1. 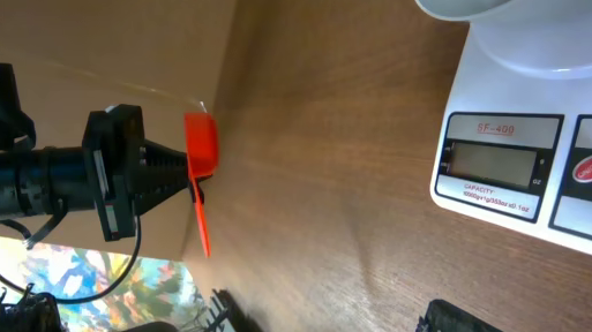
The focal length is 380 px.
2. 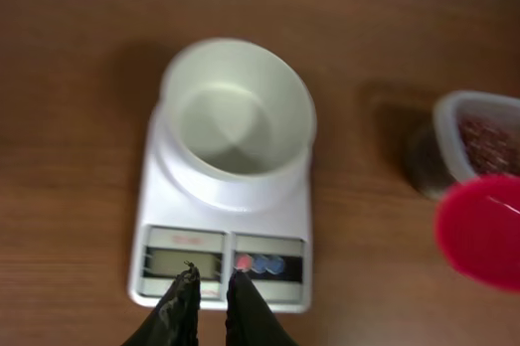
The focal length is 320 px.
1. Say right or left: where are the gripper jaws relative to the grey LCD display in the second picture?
right
